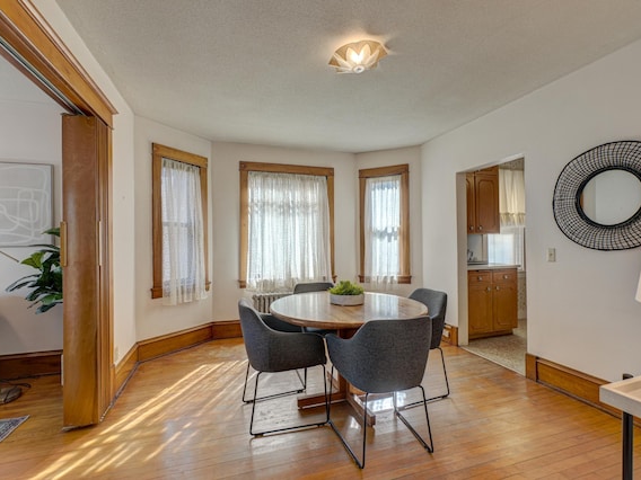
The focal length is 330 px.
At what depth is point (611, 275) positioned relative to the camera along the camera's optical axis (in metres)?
2.29

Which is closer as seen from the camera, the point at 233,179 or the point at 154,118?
the point at 154,118

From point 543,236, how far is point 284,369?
2.44 meters

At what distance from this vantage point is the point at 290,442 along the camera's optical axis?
203 centimetres

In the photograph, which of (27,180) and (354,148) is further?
(354,148)

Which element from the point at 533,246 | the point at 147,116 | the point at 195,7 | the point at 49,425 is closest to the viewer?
the point at 195,7

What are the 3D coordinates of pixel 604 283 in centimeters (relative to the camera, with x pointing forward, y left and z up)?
(233, -206, -32)

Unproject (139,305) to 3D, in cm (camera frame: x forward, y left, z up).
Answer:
(337, 186, -68)

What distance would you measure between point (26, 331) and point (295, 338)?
8.85 feet

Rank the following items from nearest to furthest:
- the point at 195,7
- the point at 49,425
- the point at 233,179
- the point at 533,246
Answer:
the point at 195,7, the point at 49,425, the point at 533,246, the point at 233,179

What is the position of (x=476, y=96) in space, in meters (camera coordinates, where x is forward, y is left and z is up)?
(2.91, -1.41, 1.30)

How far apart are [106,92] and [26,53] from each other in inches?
40.7

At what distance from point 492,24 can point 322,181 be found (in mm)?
2904

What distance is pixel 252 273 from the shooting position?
14.1 ft

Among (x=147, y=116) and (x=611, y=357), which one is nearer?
(x=611, y=357)

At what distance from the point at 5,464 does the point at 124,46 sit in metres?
2.62

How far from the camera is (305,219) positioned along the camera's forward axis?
4507 millimetres

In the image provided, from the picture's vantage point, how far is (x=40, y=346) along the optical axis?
10.1 ft

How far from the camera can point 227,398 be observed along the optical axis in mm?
2633

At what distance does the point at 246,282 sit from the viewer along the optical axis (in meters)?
4.29

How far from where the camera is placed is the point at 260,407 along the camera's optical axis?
2.48 meters

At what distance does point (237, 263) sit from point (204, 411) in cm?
214

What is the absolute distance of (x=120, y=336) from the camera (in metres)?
2.86
